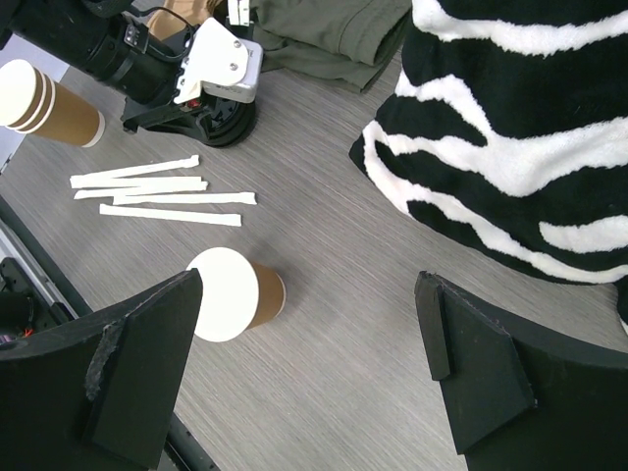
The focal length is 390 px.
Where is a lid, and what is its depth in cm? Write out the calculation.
Pixel: (230, 301)
Edge pixels: (219, 247), (230, 338)
Size in pixels = sqrt((230 - 219)^2 + (338 - 247)^2) = 92 px
Real size: about 8.6 cm
Distance from the camera = focal length * real size / size in pixels = 390 * 8.6 / 92 = 36.5 cm
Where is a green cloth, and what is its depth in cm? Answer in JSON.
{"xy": [337, 41], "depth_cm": 42.1}
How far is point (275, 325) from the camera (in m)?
0.44
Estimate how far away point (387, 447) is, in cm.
37.7
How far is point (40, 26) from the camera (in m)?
0.25
